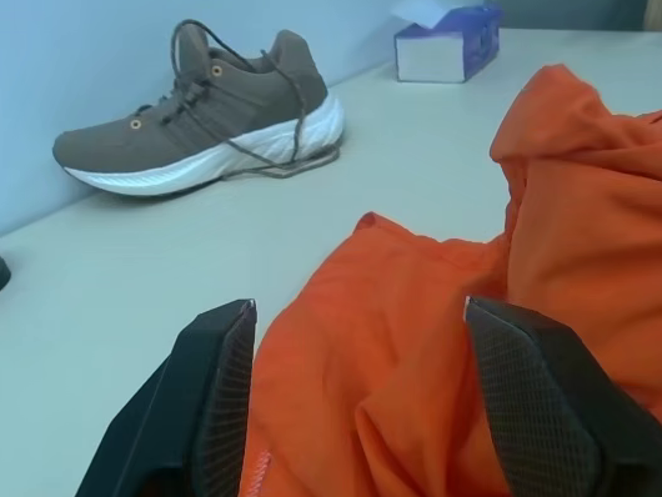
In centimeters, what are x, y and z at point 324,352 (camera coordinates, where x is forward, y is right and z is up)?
(22.3, -0.3, -4.7)

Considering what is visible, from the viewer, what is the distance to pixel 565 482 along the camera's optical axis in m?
0.07

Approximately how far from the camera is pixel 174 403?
0.07m

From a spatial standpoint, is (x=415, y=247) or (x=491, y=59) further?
(x=491, y=59)

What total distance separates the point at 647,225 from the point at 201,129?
0.40 meters

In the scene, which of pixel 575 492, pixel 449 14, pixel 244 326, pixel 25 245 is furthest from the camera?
pixel 449 14

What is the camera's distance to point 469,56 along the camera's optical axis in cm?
62.9

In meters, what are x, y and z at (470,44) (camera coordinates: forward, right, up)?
(0.621, 0.171, 0.252)

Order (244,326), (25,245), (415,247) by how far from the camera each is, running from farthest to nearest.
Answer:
(25,245) → (415,247) → (244,326)

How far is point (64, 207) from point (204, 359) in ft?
1.58

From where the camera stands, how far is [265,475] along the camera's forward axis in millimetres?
169

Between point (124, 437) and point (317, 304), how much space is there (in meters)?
0.20

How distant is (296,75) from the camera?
1.529ft

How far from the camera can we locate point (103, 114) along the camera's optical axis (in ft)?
1.59

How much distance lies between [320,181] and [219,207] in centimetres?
9.3

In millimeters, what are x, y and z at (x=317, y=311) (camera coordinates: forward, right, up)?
(253, -7, -33)

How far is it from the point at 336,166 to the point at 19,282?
286 millimetres

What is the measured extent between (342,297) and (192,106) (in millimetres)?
259

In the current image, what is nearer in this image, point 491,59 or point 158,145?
point 158,145

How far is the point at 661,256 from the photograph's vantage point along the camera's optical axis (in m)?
0.11

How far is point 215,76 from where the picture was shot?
430 millimetres

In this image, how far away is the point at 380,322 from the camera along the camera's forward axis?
248 mm

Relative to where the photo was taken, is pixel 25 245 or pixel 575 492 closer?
pixel 575 492
